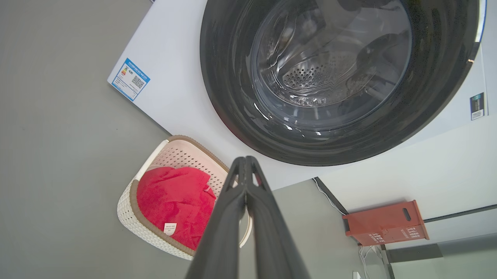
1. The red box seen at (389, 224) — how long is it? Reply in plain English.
The span of the red box seen at (389, 224) along its longest direction is 540 mm.
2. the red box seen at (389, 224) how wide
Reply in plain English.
The red box seen at (389, 224) is approximately 275 mm in width.
